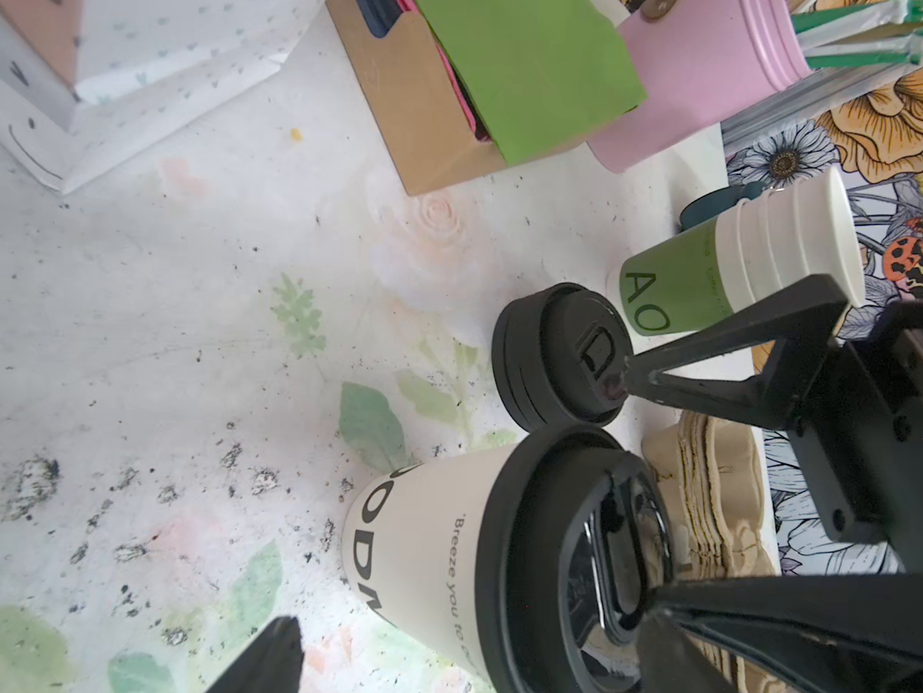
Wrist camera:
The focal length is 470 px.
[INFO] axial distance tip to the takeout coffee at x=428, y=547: 5.3 cm
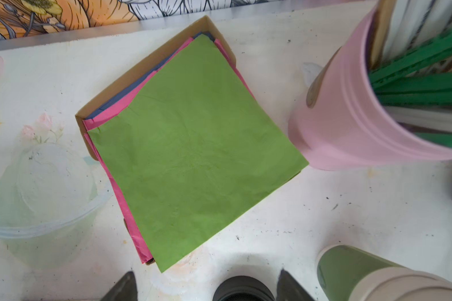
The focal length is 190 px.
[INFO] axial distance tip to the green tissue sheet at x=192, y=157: 15.6 cm
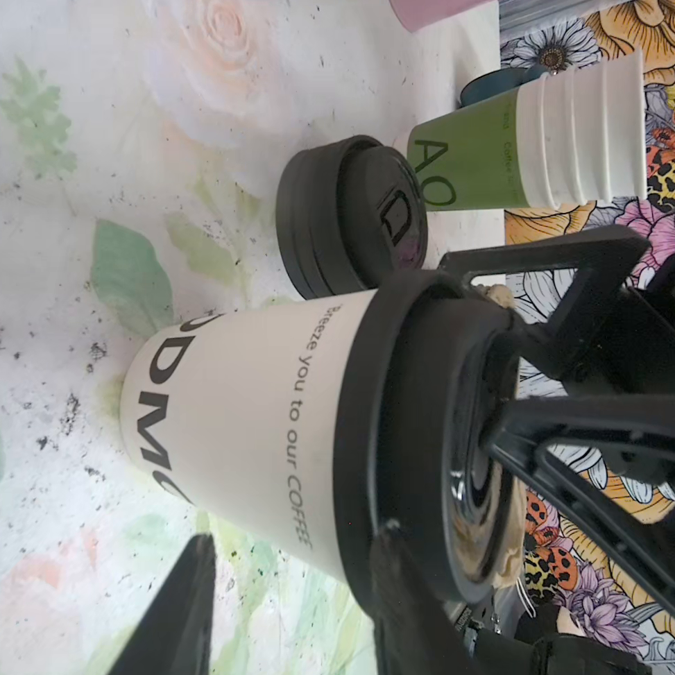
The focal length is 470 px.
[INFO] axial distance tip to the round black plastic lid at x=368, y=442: 1.8 cm
